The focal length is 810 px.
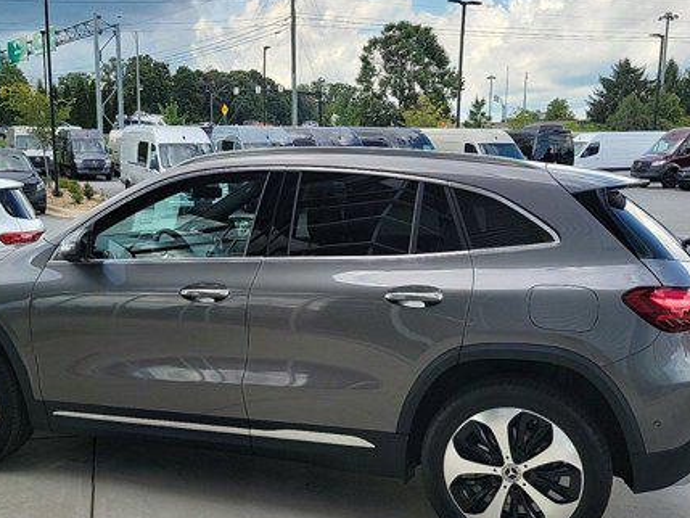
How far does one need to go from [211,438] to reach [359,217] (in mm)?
1272

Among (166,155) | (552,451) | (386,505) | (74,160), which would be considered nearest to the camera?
(552,451)

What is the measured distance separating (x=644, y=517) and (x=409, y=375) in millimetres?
1518

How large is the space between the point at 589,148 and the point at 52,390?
39.2 meters

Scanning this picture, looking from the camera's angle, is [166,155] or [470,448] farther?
[166,155]

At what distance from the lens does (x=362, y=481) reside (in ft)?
14.2

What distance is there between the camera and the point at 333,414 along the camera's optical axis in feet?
11.8

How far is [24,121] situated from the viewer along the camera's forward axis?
40.4 metres

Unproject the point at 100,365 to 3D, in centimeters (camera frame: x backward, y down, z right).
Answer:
(-396, 53, -122)

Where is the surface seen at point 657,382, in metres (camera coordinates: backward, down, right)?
(-3.29, 0.49, 1.24)

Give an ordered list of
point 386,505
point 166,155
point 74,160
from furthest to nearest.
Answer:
point 74,160 → point 166,155 → point 386,505

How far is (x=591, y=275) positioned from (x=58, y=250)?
256cm

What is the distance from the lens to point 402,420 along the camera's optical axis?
3.53m

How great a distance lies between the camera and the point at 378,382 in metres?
3.53

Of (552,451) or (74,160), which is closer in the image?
(552,451)

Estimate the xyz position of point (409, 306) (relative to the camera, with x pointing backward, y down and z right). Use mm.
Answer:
(-3459, 203, 272)

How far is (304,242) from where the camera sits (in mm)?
3759

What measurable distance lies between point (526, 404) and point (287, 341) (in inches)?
42.1

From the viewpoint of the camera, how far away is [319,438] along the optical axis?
12.0 ft

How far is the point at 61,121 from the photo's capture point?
2274 inches

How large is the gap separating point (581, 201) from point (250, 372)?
1642mm

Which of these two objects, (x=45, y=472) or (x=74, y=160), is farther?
(x=74, y=160)

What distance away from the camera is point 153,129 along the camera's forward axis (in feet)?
80.6
